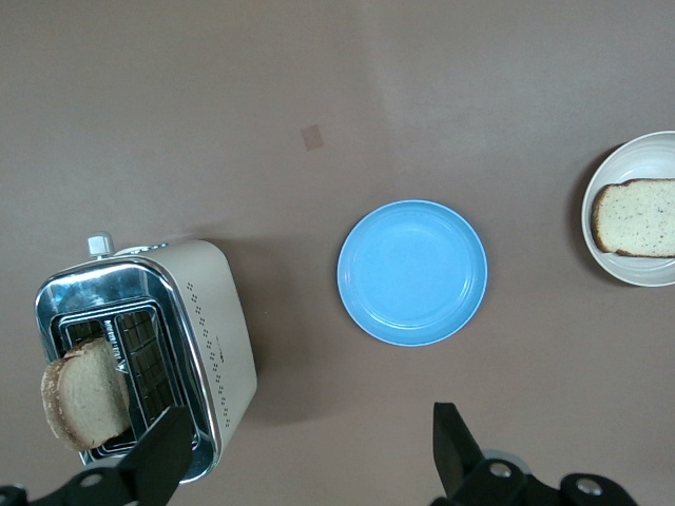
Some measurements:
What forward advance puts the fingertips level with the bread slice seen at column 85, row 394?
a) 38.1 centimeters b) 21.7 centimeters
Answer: b
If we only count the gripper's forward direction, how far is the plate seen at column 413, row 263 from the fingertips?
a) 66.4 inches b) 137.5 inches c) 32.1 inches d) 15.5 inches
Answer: d
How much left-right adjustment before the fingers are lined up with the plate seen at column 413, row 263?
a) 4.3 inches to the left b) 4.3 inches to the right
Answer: b
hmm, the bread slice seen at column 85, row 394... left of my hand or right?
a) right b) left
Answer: b
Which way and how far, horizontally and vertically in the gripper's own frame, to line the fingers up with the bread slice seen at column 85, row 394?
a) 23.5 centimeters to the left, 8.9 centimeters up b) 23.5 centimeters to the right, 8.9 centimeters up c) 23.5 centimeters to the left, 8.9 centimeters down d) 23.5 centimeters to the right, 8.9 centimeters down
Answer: c
